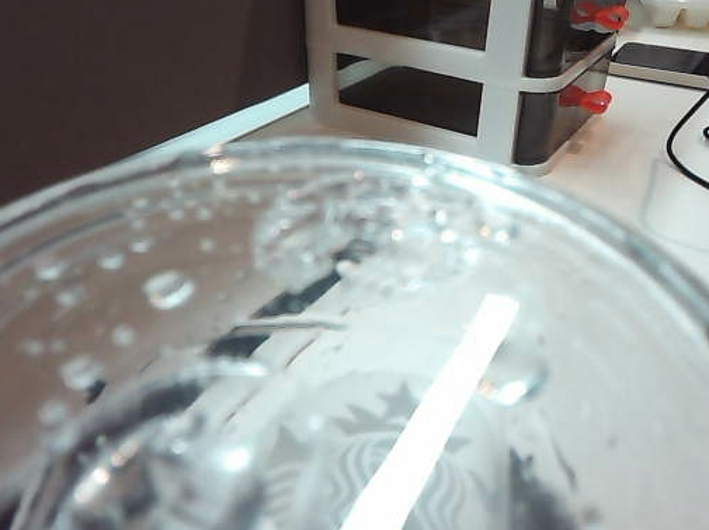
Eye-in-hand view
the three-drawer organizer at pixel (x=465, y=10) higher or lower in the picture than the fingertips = Higher.
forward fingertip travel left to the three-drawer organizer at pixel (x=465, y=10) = 28.2 cm.
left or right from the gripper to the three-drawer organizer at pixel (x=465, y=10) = Right.
